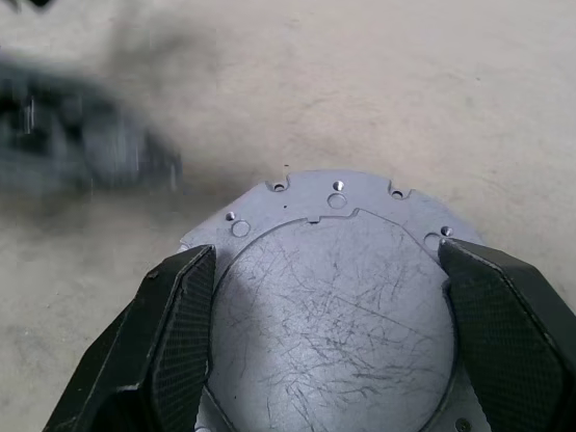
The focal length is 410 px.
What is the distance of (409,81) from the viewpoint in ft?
0.574

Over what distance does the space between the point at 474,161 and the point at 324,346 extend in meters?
0.100

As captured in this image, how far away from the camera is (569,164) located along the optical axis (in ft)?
0.489

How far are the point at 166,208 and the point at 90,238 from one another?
28mm

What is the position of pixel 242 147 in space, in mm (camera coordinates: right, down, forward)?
(-18, -27, 164)

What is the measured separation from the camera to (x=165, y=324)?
2.58 inches

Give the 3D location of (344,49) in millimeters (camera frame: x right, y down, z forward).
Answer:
(26, -76, 187)

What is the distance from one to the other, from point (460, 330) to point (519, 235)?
0.064 metres

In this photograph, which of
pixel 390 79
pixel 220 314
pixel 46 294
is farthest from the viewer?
pixel 390 79

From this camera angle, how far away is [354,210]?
106 mm

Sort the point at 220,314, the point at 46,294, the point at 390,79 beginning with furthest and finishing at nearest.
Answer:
1. the point at 390,79
2. the point at 46,294
3. the point at 220,314

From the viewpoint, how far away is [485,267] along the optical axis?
3.13 inches

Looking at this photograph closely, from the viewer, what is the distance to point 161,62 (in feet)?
0.626

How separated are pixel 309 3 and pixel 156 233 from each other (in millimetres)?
140

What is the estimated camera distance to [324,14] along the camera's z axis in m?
0.200

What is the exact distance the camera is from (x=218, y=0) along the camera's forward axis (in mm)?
210

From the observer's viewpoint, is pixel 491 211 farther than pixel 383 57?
No

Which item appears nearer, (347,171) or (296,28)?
(347,171)

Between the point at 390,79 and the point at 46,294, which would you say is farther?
the point at 390,79

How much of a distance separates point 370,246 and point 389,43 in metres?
0.124

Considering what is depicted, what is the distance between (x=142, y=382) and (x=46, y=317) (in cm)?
9.5

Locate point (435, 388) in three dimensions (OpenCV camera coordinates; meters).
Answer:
(0.030, 0.036, 0.086)

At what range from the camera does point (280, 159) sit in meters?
0.160
